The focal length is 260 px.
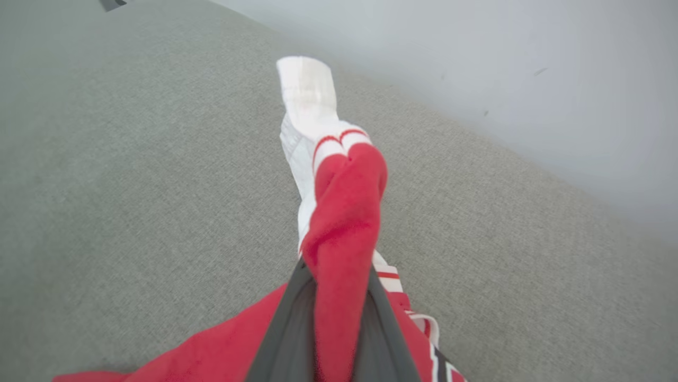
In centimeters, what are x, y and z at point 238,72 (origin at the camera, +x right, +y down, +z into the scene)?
(-10.7, -14.7, 27.4)

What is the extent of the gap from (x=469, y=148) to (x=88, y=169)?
0.337 meters

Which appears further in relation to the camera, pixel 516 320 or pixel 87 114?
pixel 87 114

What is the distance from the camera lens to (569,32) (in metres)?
0.285

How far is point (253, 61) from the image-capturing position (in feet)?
0.941

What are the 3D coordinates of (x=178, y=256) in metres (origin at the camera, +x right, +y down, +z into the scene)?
(-0.111, 0.032, 0.178)

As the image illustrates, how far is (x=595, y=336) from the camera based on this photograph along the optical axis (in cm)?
16.7

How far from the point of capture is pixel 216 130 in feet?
0.759

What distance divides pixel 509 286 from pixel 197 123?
28.7 centimetres

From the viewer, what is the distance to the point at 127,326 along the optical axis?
161 mm

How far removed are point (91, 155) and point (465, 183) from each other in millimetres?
323

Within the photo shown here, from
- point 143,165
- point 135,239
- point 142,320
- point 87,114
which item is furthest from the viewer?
point 87,114

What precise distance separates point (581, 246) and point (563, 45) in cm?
25.9

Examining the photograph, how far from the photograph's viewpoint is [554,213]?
0.707 ft

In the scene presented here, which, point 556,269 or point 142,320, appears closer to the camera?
point 142,320

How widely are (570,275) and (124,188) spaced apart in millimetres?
350

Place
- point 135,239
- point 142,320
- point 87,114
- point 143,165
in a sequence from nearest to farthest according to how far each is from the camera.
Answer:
1. point 142,320
2. point 135,239
3. point 143,165
4. point 87,114

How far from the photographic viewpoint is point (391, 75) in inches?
18.77

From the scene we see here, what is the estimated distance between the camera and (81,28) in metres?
0.336

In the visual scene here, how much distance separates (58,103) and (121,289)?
0.230 metres

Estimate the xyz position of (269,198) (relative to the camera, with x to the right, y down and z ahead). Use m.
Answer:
(-0.053, -0.010, 0.200)

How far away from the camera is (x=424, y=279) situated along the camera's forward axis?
0.178 metres

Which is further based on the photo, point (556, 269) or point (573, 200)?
point (573, 200)
